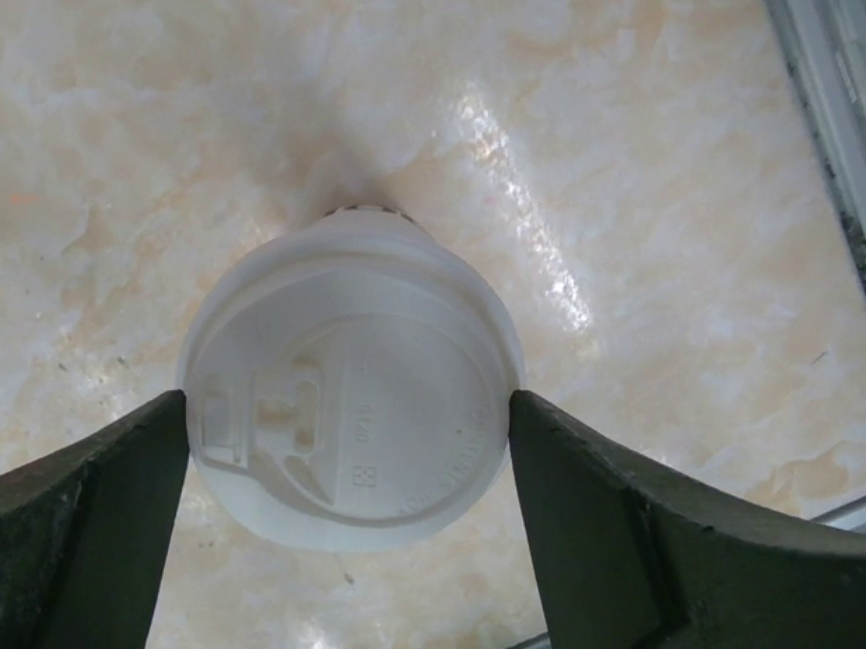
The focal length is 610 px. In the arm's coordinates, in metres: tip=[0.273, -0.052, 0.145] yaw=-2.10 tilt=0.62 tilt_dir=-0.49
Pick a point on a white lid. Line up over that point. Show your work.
White lid: pixel (350, 358)
Going straight down, the gripper lands at: (349, 400)
Error right in the picture ~ 0.000 m
Error up in the picture ~ 0.014 m
Picture right, in the arm's axes = (cos(yaw), sin(yaw)) = (cos(-2.10), sin(-2.10)) = (-0.505, -0.863)
Picture up, in the arm's axes = (-sin(yaw), cos(yaw)) = (0.863, -0.505)
Move = error right * picture right + error up * picture up = 0.000 * (-0.505, -0.863) + 0.014 * (0.863, -0.505) = (0.012, -0.007) m
Target = tip + move = (0.273, -0.052) + (0.012, -0.007) = (0.285, -0.059) m
Distance to move = sqrt(0.012**2 + (-0.007)**2) = 0.014 m
Lined up before moving (within 0.02 m)? 0.014 < 0.02, so yes
